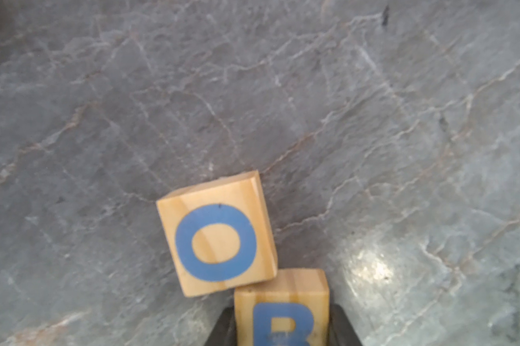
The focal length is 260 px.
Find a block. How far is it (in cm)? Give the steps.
Location: (215, 218)
Endpoints: (206, 183), (230, 287)
Apparent span = √((230 − 206)² + (287 − 183)²) = 107 px
Physical span ≈ 3.1 cm
Distance from the camera = focal length × physical span ÷ apparent span = 260 × 3.1 ÷ 107 = 7.5 cm
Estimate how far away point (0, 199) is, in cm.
9.1
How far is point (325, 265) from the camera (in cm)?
9.4
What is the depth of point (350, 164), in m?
0.088
